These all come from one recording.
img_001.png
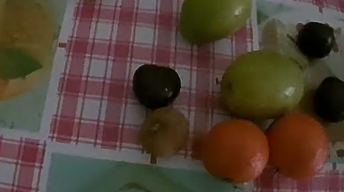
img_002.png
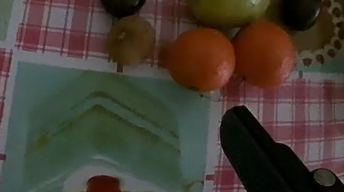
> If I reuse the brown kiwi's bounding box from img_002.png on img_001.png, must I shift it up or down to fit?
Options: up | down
down
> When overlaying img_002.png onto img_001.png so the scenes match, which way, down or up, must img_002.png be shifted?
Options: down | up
down
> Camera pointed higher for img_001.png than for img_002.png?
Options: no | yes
yes
